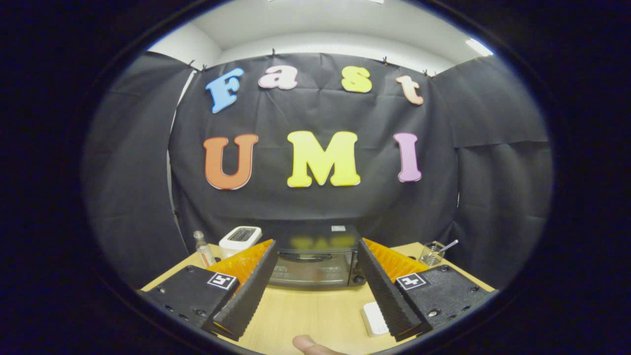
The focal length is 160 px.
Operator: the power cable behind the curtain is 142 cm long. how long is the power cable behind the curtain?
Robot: it's 142 cm long.
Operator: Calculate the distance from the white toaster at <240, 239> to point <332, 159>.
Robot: They're about 0.572 m apart.
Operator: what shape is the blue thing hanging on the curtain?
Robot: it's shaped like a letter f.
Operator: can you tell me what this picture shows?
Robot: a fisheye view of a gripper over a light wooden table with a black oven-like appliance and a few other items, in front of a black curtain with colourful letters on it.
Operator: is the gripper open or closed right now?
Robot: it's open
